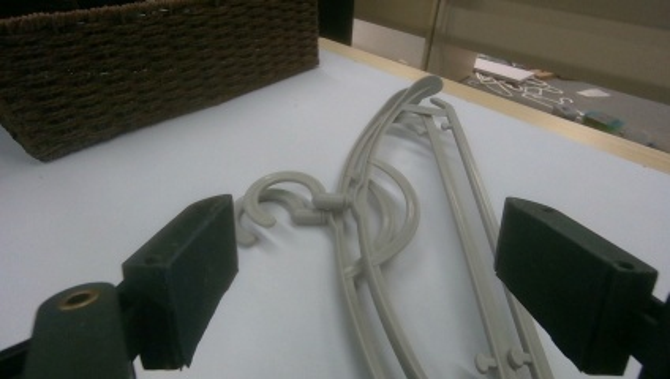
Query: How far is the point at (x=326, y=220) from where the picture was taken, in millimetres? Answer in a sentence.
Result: Along the camera's viewing axis, the point at (x=326, y=220) is 276 millimetres out.
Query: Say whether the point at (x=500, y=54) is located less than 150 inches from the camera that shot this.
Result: Yes
